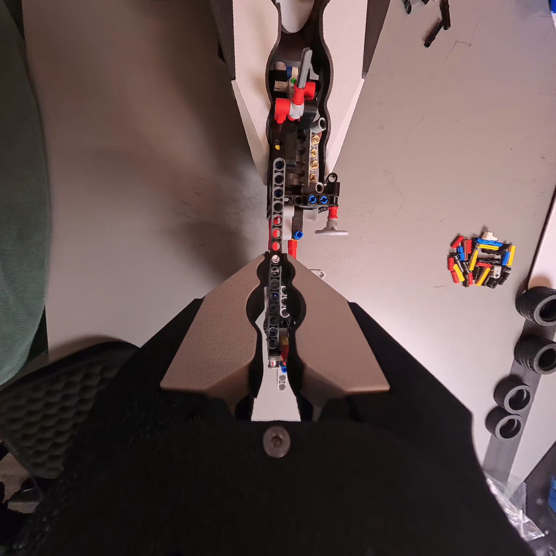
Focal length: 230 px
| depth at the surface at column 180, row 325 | 8.4 cm |
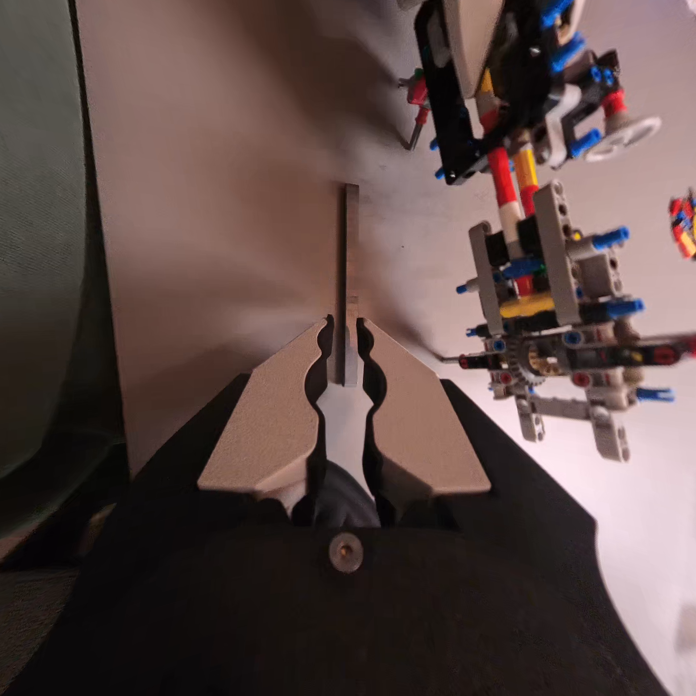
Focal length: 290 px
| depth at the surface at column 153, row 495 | 6.2 cm |
